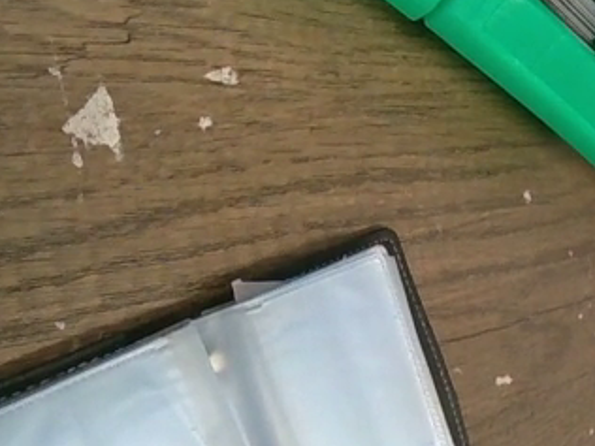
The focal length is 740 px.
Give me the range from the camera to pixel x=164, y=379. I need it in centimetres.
18.0
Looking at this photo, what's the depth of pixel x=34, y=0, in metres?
0.194
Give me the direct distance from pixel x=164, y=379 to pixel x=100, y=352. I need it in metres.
0.016
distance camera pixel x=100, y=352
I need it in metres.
0.180
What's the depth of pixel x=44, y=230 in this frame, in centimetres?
18.3
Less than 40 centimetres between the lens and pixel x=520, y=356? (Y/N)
Y
